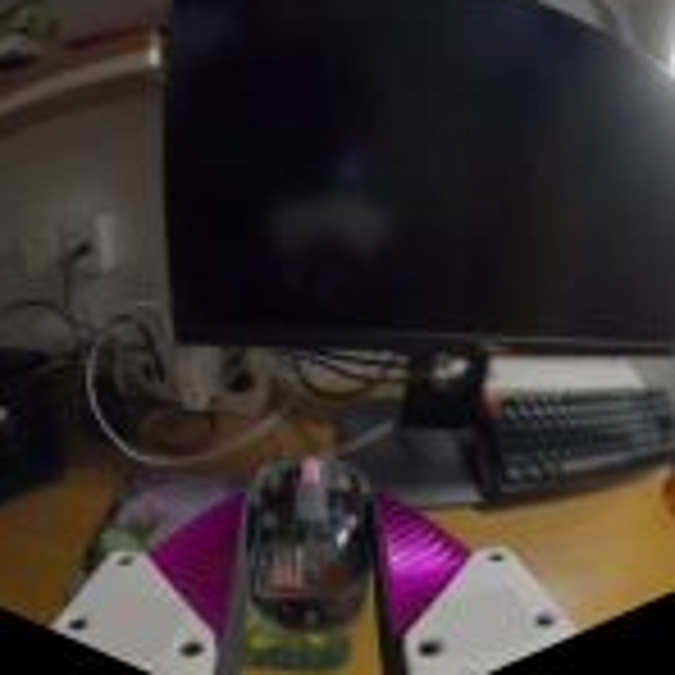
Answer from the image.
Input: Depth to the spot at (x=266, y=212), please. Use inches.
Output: 11.3 in
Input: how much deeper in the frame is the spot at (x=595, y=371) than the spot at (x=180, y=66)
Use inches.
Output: 12.4 in
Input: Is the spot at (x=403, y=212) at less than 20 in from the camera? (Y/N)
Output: Y
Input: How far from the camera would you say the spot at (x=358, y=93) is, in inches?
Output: 9.9 in
